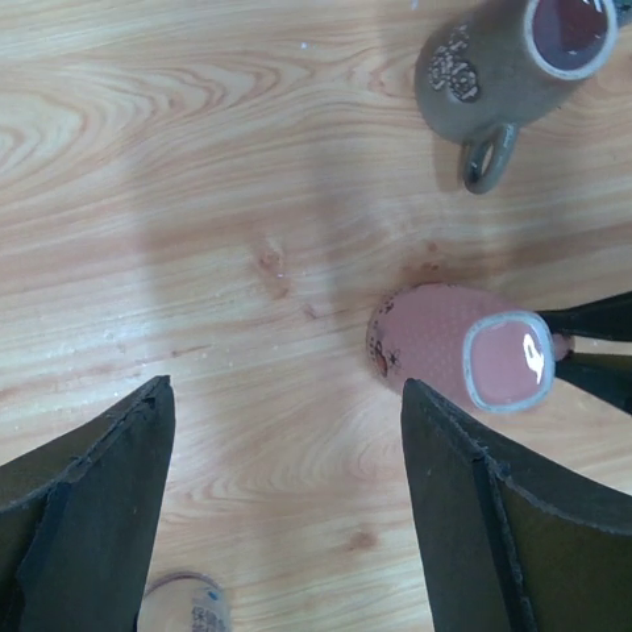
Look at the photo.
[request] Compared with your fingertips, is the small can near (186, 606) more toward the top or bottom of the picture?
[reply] Bottom.
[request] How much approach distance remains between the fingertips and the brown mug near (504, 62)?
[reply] 15.4 cm.
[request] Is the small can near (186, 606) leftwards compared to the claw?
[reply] Yes.
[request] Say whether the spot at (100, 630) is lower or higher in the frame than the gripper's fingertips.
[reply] Lower.
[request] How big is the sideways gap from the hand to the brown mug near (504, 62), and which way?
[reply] Right: 9.1 cm.
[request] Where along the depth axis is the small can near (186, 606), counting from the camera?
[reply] 29.4 cm.
